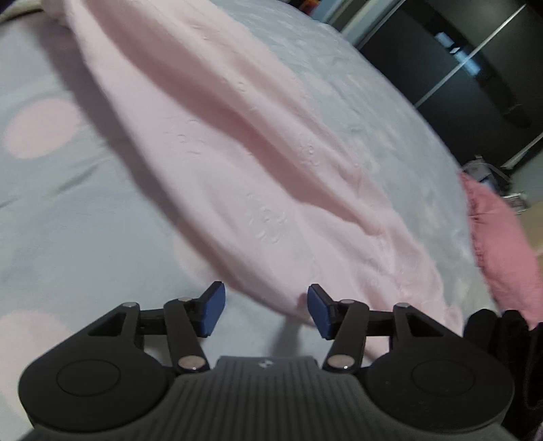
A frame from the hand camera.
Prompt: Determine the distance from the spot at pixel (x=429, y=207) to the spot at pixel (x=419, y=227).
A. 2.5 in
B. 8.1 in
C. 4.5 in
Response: C.

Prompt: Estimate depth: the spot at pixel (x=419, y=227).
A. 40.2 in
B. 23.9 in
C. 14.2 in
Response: C.

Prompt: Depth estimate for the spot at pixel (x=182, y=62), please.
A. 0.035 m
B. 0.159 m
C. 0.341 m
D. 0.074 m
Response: B.

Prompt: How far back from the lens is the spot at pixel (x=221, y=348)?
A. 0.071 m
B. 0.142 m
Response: B.

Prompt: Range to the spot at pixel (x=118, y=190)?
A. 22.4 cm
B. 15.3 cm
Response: B.

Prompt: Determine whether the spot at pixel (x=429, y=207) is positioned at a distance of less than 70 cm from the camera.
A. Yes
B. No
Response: A.

